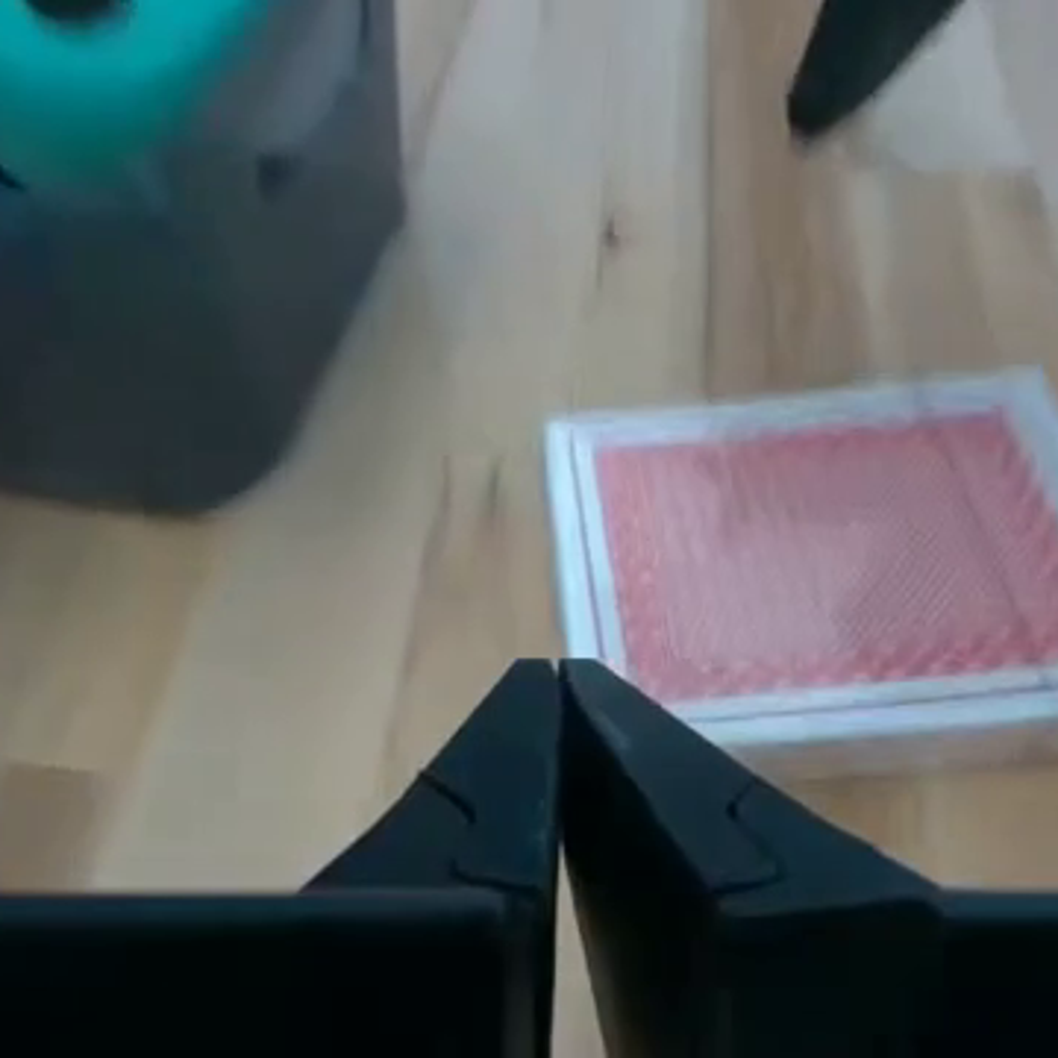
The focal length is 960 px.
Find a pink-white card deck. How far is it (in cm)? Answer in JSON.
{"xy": [856, 577], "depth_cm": 15.3}
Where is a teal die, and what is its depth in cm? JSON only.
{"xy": [39, 86], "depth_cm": 14.1}
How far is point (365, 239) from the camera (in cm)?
22.2
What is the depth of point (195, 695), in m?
0.173
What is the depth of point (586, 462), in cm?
17.1
